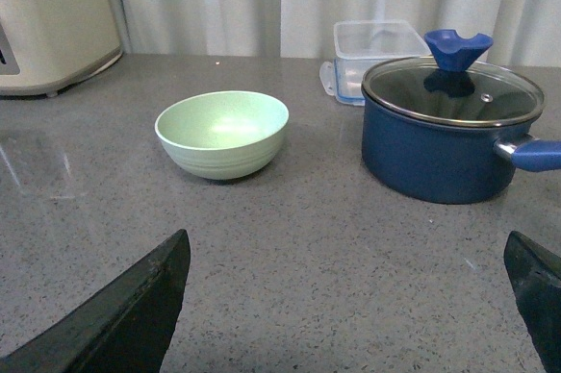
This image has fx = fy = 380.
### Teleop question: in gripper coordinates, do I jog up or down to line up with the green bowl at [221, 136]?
down

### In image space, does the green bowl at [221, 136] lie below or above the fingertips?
above

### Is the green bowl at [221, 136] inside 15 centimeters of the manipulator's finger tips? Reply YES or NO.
NO

